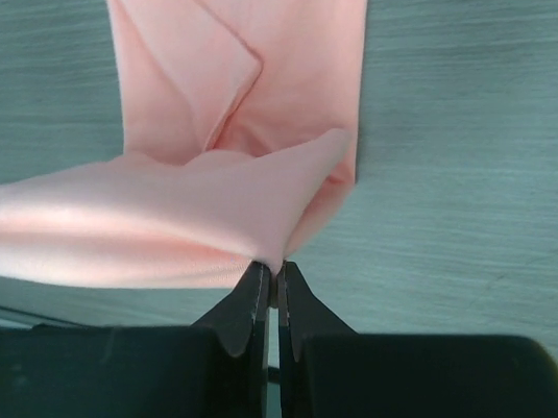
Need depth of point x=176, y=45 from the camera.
33.9 centimeters
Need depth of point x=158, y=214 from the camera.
17.4 centimeters
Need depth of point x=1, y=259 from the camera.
21.0 centimeters
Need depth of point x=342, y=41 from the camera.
29.6 centimeters
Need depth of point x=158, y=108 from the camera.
36.0 centimeters
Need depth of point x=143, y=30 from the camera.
34.4 centimeters
